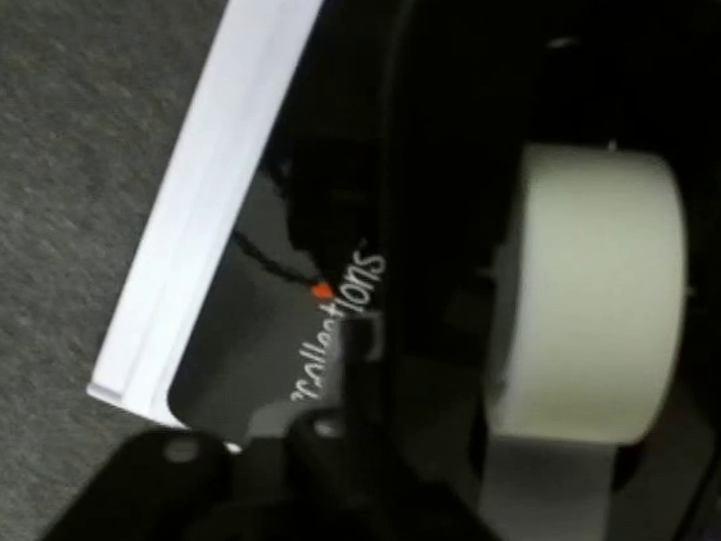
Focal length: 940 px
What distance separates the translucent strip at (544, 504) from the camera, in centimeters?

15.4 cm

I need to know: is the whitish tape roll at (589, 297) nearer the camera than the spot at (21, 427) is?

Yes

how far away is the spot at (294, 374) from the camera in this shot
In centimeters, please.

21.4 cm

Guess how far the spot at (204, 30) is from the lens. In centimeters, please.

20.4 cm

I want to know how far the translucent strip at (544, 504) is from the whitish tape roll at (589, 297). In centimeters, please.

4.1 cm

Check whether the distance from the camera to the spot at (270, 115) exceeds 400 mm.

No

